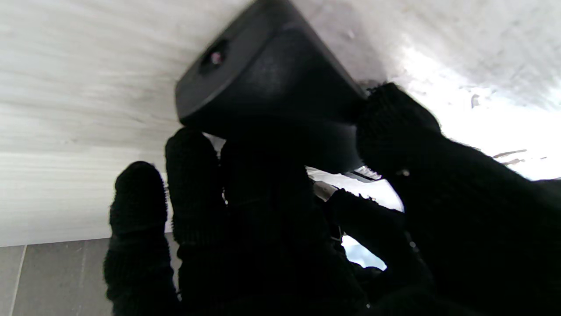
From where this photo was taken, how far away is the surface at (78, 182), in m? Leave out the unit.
0.125
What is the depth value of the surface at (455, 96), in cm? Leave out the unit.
9.8
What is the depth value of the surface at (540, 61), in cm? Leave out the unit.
8.2
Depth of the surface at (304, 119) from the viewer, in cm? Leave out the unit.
7.4
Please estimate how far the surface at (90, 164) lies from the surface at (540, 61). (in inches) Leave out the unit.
7.2
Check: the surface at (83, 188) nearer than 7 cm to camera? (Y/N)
N
